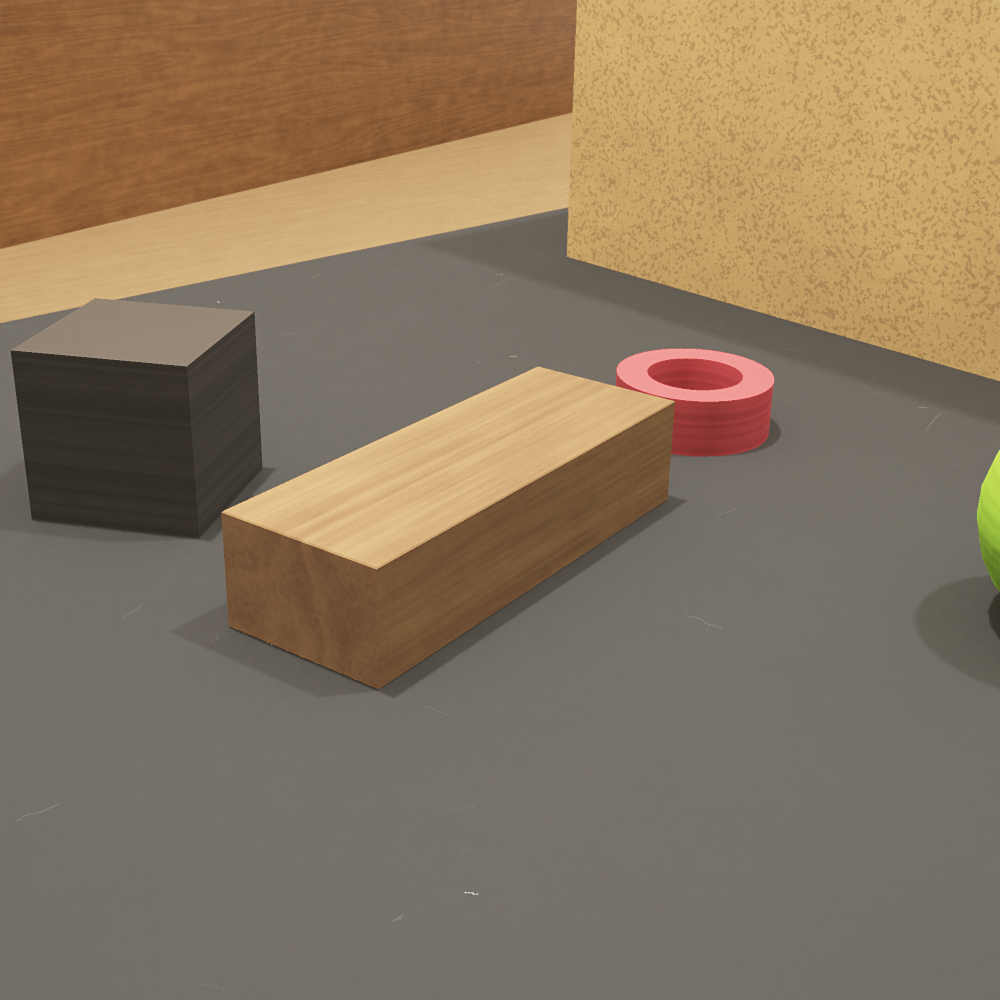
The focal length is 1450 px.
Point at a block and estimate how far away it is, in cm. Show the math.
Pixel: (139, 415)
Opposite edges: (20, 424), (259, 412)
Apparent size = sqrt((259 - 20)^2 + (424 - 412)^2) = 239 px
True size ≈ 7.1 cm
Distance from the camera = focal length * true size / apparent size = 1450 * 7.1 / 239 = 43.1 cm
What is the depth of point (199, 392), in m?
0.395
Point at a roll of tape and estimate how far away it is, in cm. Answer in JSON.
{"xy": [705, 411], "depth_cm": 46.2}
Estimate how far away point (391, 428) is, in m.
0.485
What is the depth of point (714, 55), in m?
0.596
